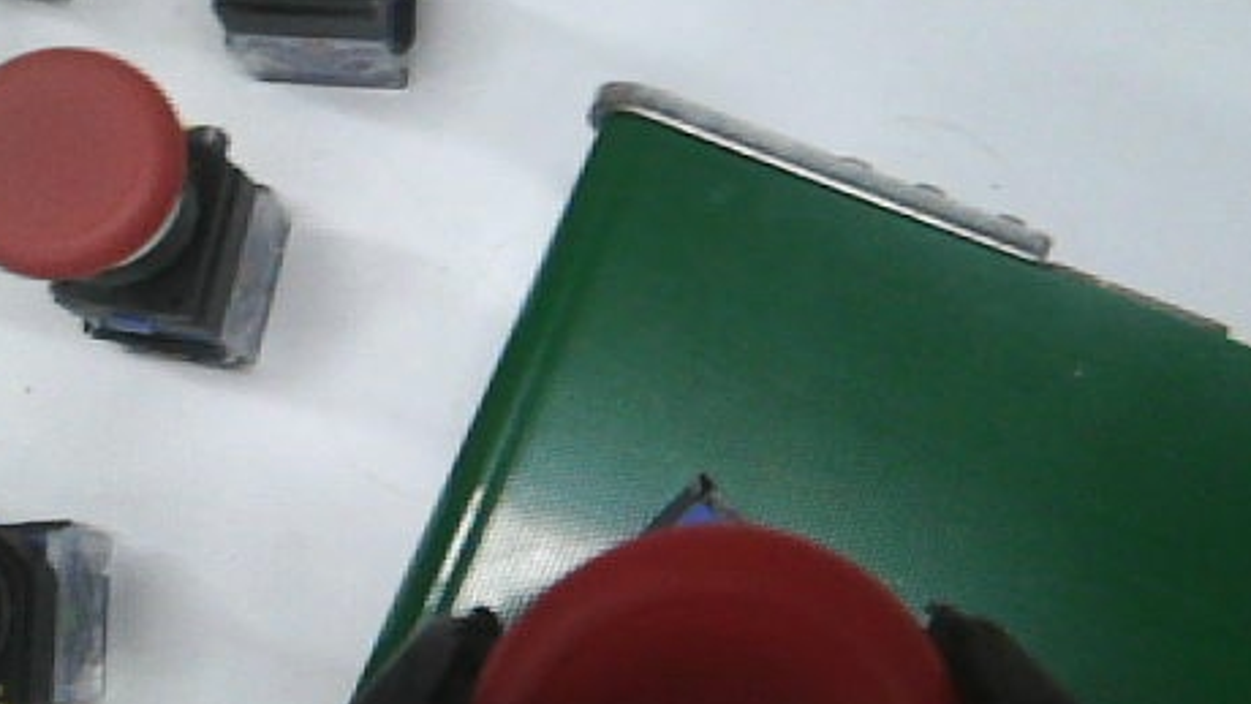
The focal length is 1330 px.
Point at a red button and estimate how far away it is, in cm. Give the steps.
Pixel: (61, 156)
Edge pixels: (62, 50), (62, 278)
Apparent size = 278 − 50 = 228 px
Real size ≈ 3.7 cm
Depth = focal length × real size / apparent size = 1330 × 3.7 / 228 = 21.6 cm
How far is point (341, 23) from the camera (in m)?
0.266
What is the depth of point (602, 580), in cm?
10.4
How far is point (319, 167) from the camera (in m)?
0.292
